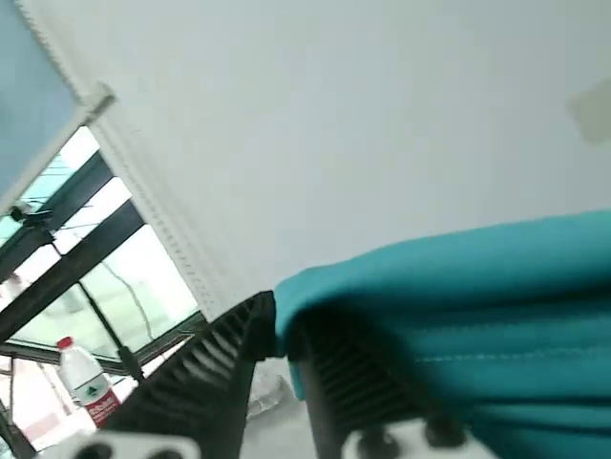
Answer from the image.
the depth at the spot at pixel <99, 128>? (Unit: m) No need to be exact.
0.72 metres.

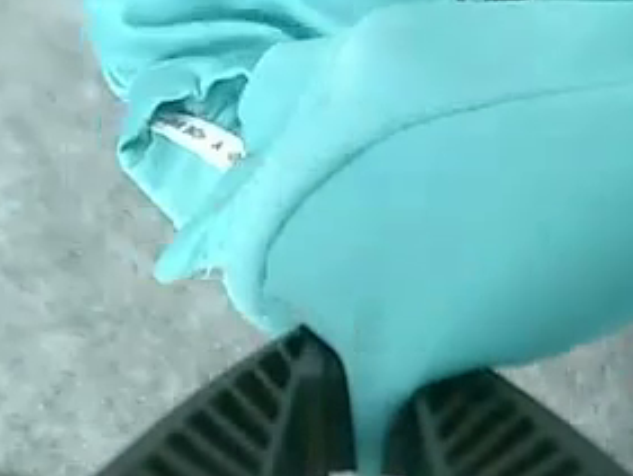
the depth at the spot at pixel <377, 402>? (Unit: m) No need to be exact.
0.13 metres.

